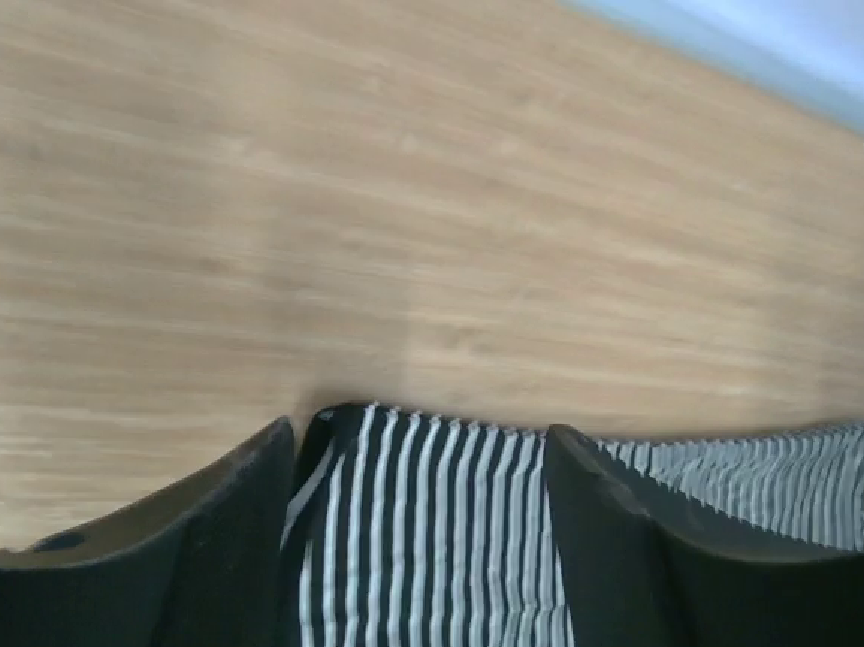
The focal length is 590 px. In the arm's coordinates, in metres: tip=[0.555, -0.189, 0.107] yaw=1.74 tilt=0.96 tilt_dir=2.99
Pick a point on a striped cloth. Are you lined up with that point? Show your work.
Striped cloth: at (423, 605)
Going straight down, the gripper lands at: (333, 411)
Gap right in the image ≈ 0.039 m
Gap up in the image ≈ -0.084 m
Image right, in the arm's axes = (cos(yaw), sin(yaw)) = (cos(1.74), sin(1.74)) = (-0.168, 0.986)
Image up, in the arm's axes = (-sin(yaw), cos(yaw)) = (-0.986, -0.168)
Move = gap right * image right + gap up * image up = 0.039 * (-0.168, 0.986) + (-0.084) * (-0.986, -0.168) = (0.076, 0.053) m
Target = tip + move = (0.555, -0.189) + (0.076, 0.053) = (0.631, -0.136) m
Length of the move = sqrt(0.076^2 + 0.053^2) = 0.093 m
Lined up (within 0.02 m)? 0.093 >= 0.02, so no
